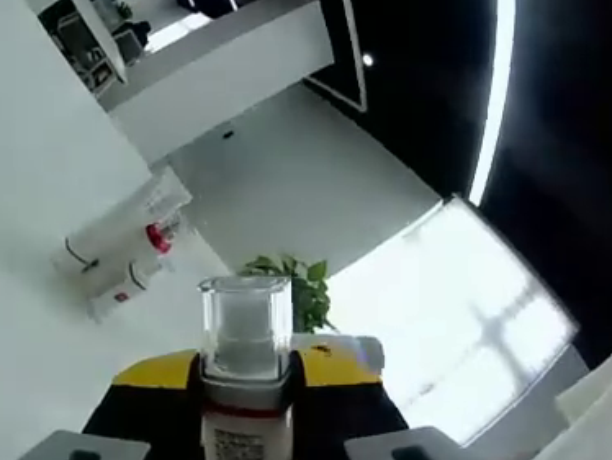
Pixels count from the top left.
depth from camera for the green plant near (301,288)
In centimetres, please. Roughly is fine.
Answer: 116 cm
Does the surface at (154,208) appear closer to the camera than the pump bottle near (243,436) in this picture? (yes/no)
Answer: no
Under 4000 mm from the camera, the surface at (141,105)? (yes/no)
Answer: yes
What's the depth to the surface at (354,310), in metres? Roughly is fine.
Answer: 2.58 m
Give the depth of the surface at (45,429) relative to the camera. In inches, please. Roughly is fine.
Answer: 7 in
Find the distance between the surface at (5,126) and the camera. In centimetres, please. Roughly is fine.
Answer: 32 cm
